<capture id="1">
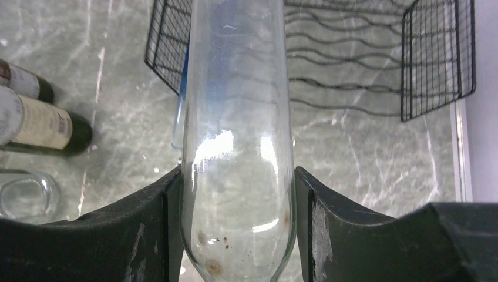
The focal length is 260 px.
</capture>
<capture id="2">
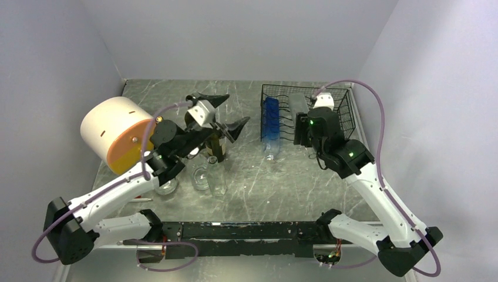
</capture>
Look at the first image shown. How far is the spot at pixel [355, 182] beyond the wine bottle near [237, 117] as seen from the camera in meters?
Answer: 0.281 meters.
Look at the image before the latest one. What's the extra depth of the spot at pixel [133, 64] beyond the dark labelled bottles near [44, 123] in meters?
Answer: 0.120 meters.
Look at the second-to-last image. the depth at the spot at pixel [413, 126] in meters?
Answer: 0.420 meters.
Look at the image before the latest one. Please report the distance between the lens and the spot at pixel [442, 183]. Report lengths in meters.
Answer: 0.405 meters.
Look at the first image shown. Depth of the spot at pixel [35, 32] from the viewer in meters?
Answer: 0.451 meters.
